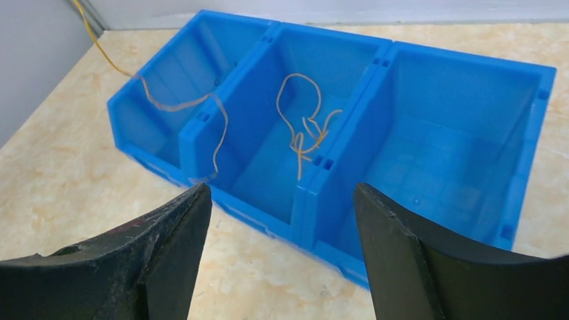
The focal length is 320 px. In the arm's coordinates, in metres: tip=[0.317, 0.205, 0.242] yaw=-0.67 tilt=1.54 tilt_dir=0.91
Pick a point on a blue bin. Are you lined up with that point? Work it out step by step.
Blue bin: pixel (432, 136)
Going straight down, the gripper lands at: (339, 301)
Gap right in the image ≈ 0.135 m
Gap up in the image ≈ 0.181 m
Image right, in the arm's axes = (cos(yaw), sin(yaw)) = (cos(-0.67), sin(-0.67)) = (0.784, -0.621)
Image up, in the arm's axes = (-sin(yaw), cos(yaw)) = (0.621, 0.784)
Move = gap right × image right + gap up × image up = 0.135 × (0.784, -0.621) + 0.181 × (0.621, 0.784) = (0.218, 0.058) m
Target = tip + move = (0.317, 0.205) + (0.218, 0.058) = (0.535, 0.263) m
Length of the move = √(0.218² + 0.058²) = 0.226 m
Lined up (within 0.02 m)? 0.226 ≥ 0.02, so no
